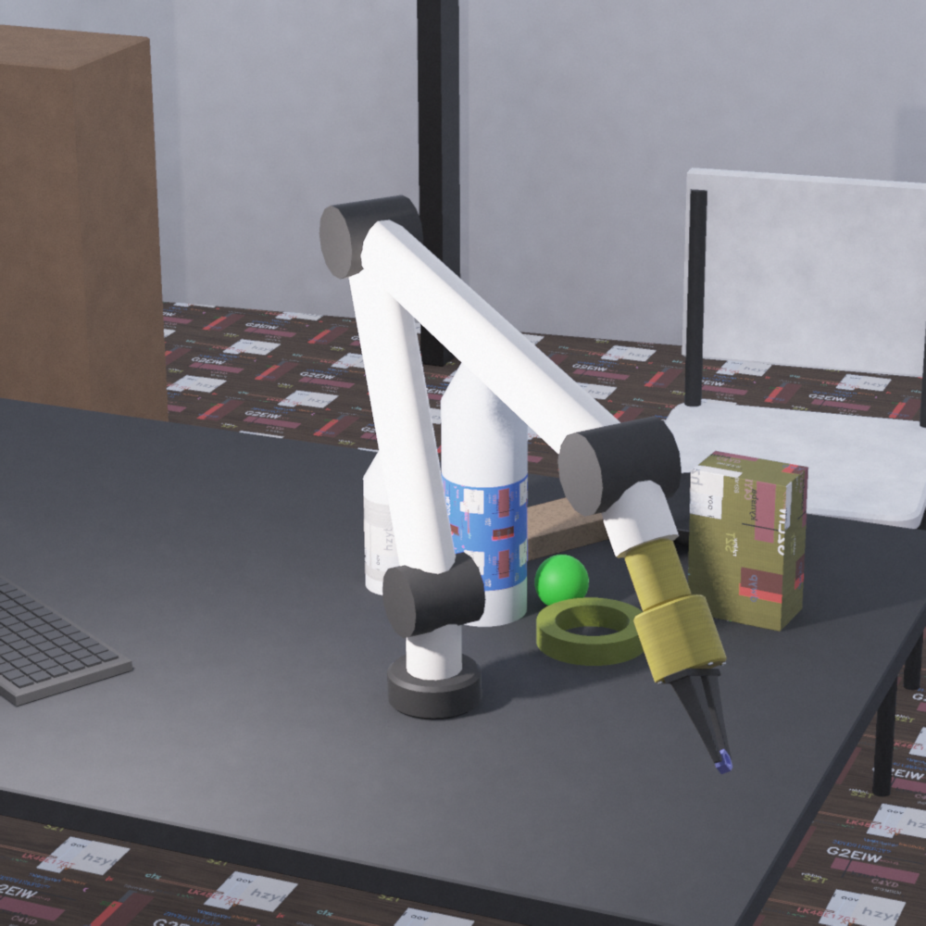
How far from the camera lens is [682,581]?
82.39 inches

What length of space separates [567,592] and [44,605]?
544 mm

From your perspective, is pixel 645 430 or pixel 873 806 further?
pixel 873 806

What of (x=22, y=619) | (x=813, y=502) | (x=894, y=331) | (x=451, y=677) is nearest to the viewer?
(x=451, y=677)

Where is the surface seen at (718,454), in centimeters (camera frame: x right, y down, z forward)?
(26.5, -0.9, 270.3)

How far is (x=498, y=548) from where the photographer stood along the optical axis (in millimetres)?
2661

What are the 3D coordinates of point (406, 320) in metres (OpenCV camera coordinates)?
(-0.053, -0.134, 2.459)

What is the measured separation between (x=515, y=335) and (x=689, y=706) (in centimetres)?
38.6

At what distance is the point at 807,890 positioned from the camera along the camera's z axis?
3.692 m

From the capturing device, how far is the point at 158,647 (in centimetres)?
264.6

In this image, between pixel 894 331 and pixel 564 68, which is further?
pixel 564 68

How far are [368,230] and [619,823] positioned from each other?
598 millimetres

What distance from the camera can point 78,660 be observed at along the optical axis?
2584 millimetres

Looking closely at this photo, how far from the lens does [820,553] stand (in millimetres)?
2866

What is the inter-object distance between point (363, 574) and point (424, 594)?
376 mm

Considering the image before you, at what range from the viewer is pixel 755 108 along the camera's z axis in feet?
18.752

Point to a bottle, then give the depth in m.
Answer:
(487, 491), 2.636 m

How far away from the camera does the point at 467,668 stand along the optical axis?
251.8 cm
